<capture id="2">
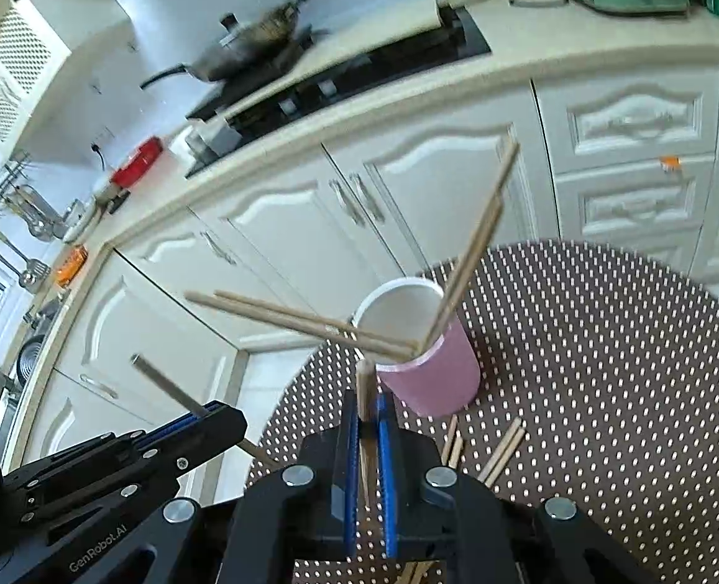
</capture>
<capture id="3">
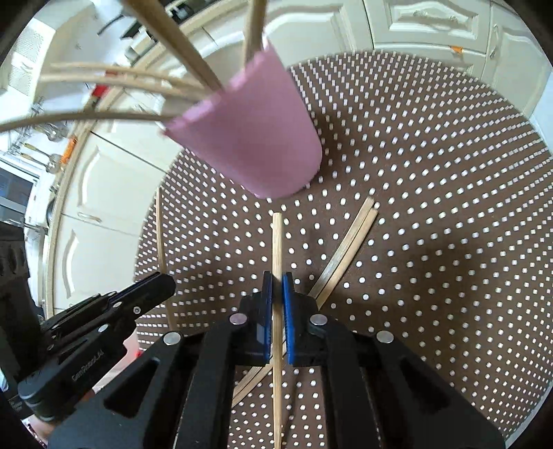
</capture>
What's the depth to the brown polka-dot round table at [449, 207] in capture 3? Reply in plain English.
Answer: The estimated depth of the brown polka-dot round table at [449, 207] in capture 3 from the camera is 112 mm.
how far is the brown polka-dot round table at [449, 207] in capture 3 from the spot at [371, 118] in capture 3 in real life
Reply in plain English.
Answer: The segment joining the spot at [371, 118] in capture 3 and the brown polka-dot round table at [449, 207] in capture 3 has a length of 98 mm.
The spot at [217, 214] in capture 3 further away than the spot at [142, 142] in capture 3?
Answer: no
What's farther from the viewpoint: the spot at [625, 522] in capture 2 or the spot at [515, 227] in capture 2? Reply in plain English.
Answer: Depth comparison of the spot at [625, 522] in capture 2 and the spot at [515, 227] in capture 2: the farther is the spot at [515, 227] in capture 2.
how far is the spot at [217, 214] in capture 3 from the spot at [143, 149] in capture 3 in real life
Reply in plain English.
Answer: distance from the spot at [143, 149] in capture 3 to the spot at [217, 214] in capture 3 is roughly 983 mm
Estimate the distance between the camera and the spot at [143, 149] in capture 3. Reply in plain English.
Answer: The camera sees the spot at [143, 149] in capture 3 at a depth of 870 mm.
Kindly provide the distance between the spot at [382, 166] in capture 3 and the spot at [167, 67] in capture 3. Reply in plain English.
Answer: The spot at [382, 166] in capture 3 and the spot at [167, 67] in capture 3 are 667 mm apart.
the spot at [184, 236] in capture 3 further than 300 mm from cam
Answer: no
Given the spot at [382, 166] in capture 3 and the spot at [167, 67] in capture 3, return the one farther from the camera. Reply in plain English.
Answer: Depth comparison of the spot at [382, 166] in capture 3 and the spot at [167, 67] in capture 3: the farther is the spot at [167, 67] in capture 3.
